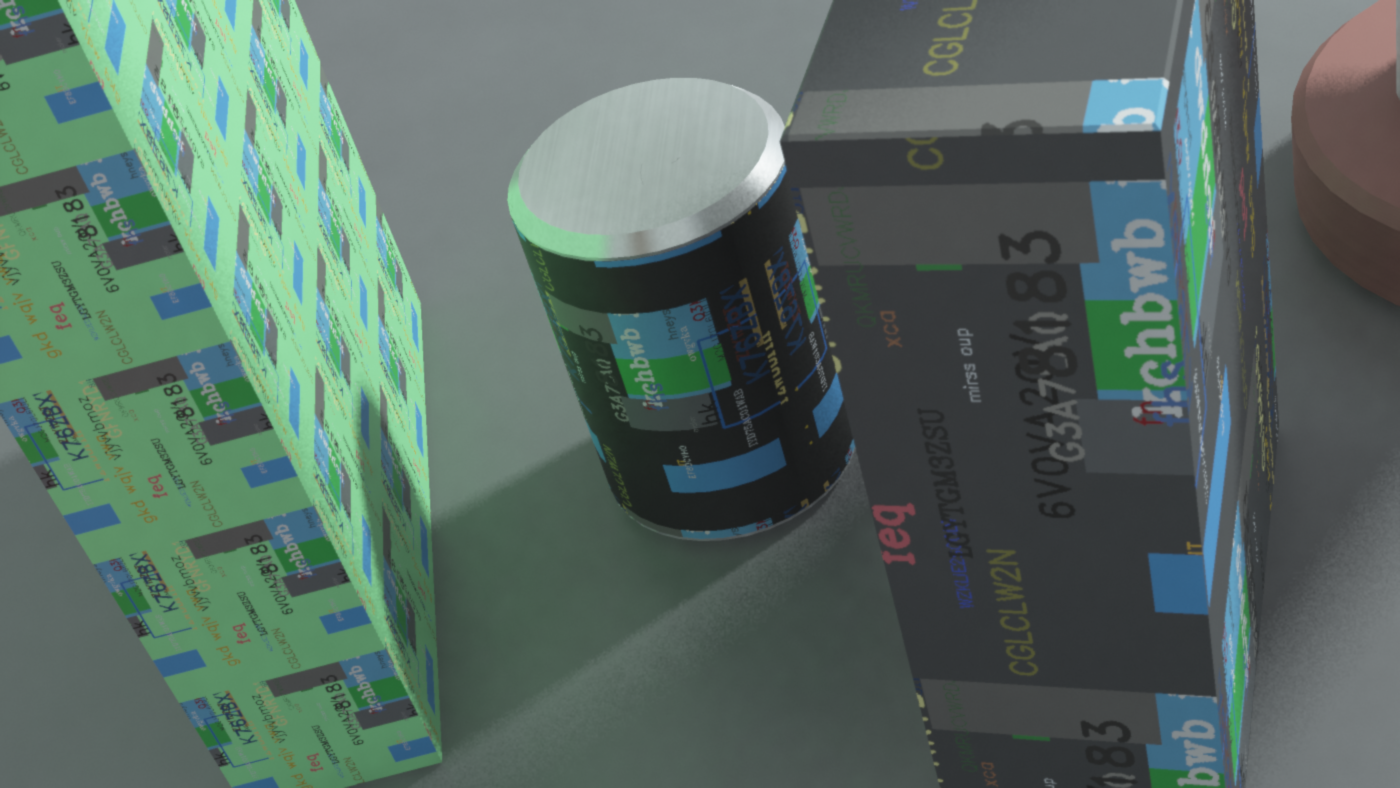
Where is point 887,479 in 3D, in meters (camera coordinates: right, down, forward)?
(0.036, 0.016, 0.392)

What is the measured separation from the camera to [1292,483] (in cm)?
54.1

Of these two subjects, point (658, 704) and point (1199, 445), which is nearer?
point (1199, 445)

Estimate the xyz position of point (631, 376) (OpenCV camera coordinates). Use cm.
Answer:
(-1.8, -0.5, 53.1)

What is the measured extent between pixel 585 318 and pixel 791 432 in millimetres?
67

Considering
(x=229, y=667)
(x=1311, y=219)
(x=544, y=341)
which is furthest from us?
(x=544, y=341)

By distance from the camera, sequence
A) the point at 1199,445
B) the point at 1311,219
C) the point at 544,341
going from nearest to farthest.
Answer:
the point at 1199,445 < the point at 1311,219 < the point at 544,341

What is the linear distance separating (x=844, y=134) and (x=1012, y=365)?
5.5 cm

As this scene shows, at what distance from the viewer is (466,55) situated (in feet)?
2.623

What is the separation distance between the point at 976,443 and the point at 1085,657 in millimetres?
62

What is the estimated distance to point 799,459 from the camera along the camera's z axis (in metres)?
0.558

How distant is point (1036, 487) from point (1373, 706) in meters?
0.150

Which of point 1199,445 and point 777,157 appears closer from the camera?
point 1199,445

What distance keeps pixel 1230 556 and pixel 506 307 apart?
0.304 meters

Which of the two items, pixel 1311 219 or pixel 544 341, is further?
pixel 544 341

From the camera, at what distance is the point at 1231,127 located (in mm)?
425

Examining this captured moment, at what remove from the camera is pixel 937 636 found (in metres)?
0.421

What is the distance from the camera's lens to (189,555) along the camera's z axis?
47.8 centimetres

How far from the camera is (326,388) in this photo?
1.699 feet

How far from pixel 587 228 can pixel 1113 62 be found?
19.7cm

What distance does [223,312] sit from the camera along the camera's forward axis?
1.447 feet

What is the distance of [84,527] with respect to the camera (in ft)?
1.537

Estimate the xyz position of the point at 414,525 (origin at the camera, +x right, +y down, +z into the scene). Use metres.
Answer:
(-0.081, 0.037, 0.581)
